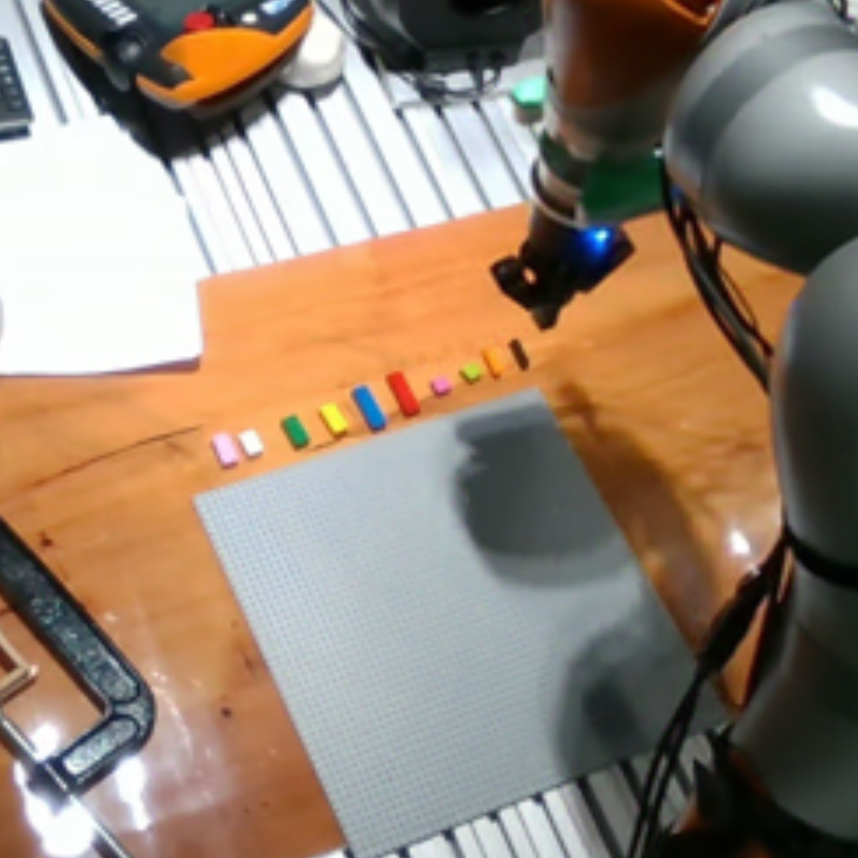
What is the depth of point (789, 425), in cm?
81.4
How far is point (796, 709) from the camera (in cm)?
91.9
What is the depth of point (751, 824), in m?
0.94
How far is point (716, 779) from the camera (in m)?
0.97
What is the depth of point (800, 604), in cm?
90.8
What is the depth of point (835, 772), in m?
0.90
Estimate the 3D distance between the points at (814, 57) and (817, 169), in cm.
6.9
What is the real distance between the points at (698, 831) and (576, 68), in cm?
52.1
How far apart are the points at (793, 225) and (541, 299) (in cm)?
46.1
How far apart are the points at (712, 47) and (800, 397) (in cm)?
26.5
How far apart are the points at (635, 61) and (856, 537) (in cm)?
40.5
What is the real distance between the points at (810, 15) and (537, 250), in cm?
38.7
